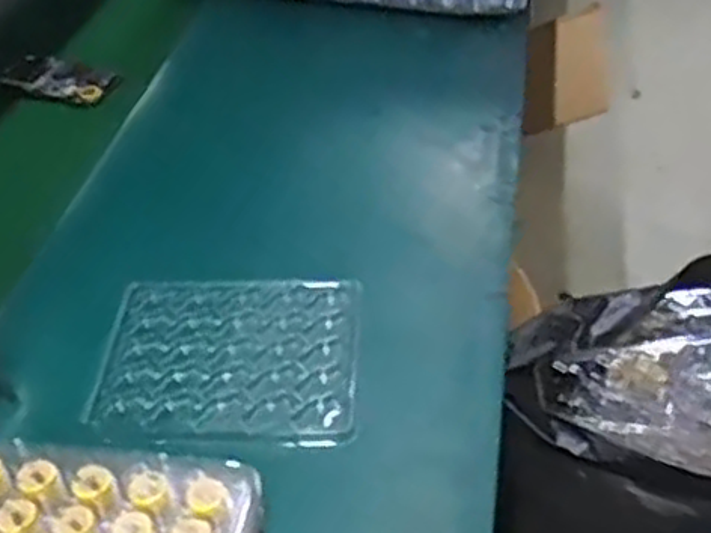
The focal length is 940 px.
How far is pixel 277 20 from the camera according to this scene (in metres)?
1.014

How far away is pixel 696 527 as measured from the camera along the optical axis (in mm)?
562

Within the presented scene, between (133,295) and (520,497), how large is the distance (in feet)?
0.991

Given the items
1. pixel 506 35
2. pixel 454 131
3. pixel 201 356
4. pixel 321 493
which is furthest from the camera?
pixel 506 35

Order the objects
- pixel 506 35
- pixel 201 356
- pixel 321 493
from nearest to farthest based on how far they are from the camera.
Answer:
1. pixel 321 493
2. pixel 201 356
3. pixel 506 35

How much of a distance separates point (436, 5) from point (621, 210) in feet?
3.205

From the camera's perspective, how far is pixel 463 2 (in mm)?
998

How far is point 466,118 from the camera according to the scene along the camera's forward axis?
870 millimetres

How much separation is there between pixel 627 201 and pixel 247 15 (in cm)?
108.1

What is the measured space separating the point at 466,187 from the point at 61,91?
0.402m

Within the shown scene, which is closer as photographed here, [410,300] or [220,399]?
[220,399]

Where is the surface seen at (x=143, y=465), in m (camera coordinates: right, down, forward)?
(-0.114, 0.108, 0.509)

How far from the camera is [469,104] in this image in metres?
0.885

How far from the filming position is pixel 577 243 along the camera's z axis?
189.3 cm

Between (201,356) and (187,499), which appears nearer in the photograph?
(187,499)

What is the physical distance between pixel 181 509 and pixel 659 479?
280mm

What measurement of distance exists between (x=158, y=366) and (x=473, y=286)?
233mm

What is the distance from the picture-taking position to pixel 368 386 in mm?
603

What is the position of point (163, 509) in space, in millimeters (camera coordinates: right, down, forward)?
(-99, 125, 485)

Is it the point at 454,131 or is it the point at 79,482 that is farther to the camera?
the point at 454,131

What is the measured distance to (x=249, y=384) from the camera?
60.6cm

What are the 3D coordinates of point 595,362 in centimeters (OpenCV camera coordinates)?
(17.6, 7.0, 68.9)

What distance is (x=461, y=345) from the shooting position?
63.3 cm
